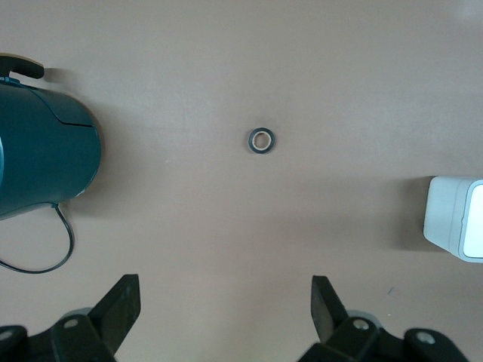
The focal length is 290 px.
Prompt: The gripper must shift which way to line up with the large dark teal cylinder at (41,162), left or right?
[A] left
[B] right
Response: A

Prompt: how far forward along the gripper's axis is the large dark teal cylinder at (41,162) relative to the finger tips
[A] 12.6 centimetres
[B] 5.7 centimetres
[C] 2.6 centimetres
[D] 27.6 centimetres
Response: D

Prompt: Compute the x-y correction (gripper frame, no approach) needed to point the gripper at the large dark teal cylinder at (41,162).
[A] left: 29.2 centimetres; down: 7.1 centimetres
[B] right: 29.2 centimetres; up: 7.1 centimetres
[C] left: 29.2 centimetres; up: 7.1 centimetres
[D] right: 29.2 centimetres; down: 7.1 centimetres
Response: C

